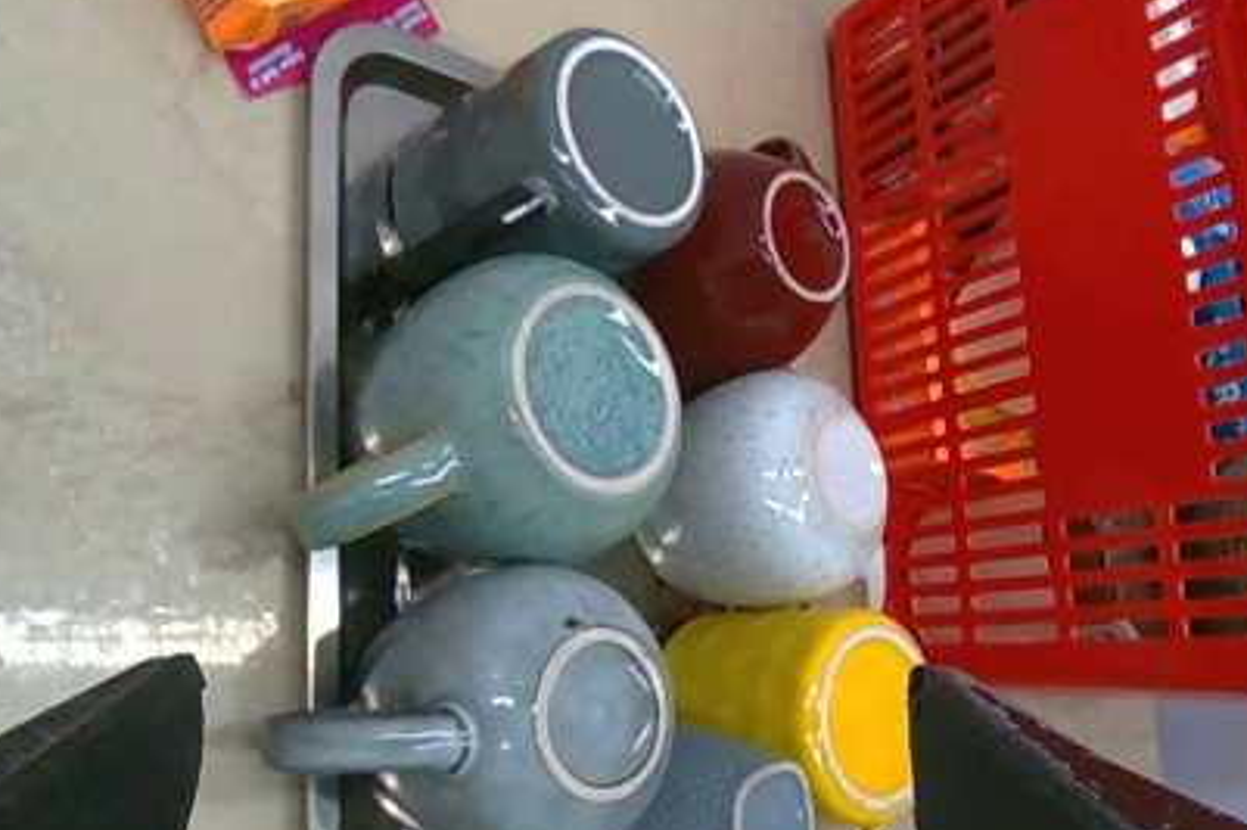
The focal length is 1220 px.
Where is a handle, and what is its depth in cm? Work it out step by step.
Position in the image: (365, 498)
Edges: (292, 527), (458, 458)
Apparent size = sqrt((458 - 292)^2 + (527 - 458)^2) = 180 px
Actual size ≈ 5.5 cm
Distance from the camera = focal length * actual size / apparent size = 1220 * 5.5 / 180 = 37.3 cm
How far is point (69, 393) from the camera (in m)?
0.367
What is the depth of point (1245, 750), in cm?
80.8
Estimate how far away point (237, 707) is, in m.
0.384
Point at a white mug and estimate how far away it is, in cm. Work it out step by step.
Position in the image: (772, 508)
Edges: (760, 605), (765, 375)
Apparent size = sqrt((765 - 760)^2 + (605 - 375)^2) = 230 px
Actual size ≈ 9.1 cm
Distance from the camera = focal length * actual size / apparent size = 1220 * 9.1 / 230 = 48.3 cm
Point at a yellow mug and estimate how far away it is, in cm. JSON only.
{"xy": [806, 685], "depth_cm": 44.2}
